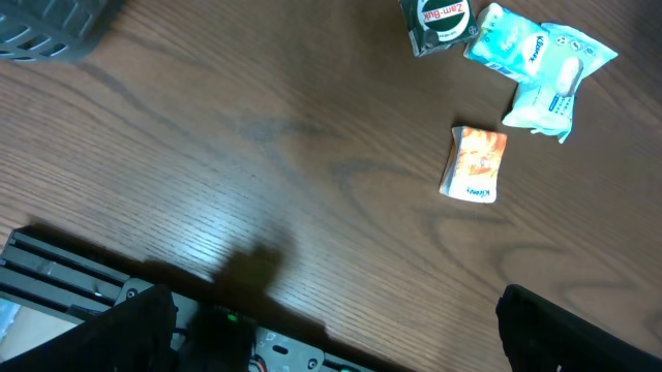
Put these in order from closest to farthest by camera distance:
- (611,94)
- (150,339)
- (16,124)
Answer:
(150,339) < (16,124) < (611,94)

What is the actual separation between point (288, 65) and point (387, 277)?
0.802ft

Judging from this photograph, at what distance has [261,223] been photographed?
1.111 ft

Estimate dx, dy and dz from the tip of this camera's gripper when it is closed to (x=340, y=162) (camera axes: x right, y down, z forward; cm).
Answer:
(0.9, -5.9, 25.2)

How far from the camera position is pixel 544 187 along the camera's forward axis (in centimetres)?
39.0

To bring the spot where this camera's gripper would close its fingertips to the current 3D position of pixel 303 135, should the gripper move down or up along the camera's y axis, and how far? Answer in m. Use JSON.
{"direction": "up", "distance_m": 0.085}

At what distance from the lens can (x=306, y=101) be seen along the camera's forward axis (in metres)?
0.337

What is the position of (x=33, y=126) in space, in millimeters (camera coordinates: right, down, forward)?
(-270, -55, 300)

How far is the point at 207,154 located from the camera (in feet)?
1.067

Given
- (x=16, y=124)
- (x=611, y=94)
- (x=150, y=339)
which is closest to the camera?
(x=150, y=339)

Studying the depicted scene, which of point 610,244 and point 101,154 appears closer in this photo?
point 101,154

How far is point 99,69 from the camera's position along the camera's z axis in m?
0.304

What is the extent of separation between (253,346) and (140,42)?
305 mm

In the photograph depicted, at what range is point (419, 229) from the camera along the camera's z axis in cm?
36.8

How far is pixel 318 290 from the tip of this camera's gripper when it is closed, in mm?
270

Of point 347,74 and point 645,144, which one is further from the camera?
point 645,144

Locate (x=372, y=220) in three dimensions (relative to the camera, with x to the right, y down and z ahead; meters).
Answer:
(0.042, 0.036, 0.358)

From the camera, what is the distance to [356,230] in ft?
1.168

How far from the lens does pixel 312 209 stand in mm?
346

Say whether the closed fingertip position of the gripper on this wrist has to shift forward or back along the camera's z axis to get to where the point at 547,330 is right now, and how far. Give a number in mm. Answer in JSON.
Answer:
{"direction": "back", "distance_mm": 21}

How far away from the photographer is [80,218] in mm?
311

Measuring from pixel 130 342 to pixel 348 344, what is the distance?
12.73 inches

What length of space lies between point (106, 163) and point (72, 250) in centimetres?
8.4

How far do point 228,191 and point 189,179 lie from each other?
3.8 cm

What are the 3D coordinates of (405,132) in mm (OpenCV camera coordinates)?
(77, -58, 357)

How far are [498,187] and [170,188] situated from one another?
349 millimetres

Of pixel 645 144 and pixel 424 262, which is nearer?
pixel 424 262
